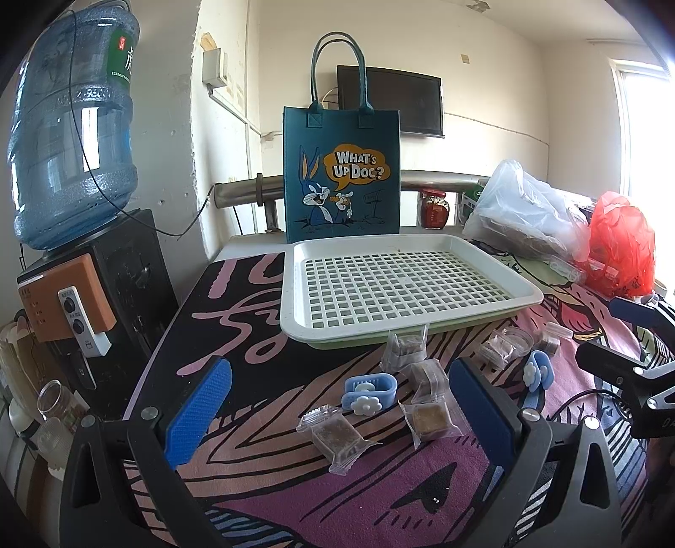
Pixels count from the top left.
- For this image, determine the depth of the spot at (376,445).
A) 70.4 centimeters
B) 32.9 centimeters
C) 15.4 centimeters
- C) 15.4 centimeters
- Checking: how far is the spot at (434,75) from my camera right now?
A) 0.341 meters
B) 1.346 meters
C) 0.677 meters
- B) 1.346 meters
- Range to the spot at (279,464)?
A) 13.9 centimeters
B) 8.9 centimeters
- A) 13.9 centimeters
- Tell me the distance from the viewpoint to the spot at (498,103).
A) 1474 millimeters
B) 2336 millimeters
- A) 1474 millimeters
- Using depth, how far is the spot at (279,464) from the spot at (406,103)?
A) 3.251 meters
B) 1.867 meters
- B) 1.867 meters
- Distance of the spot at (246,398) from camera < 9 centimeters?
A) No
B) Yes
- A) No
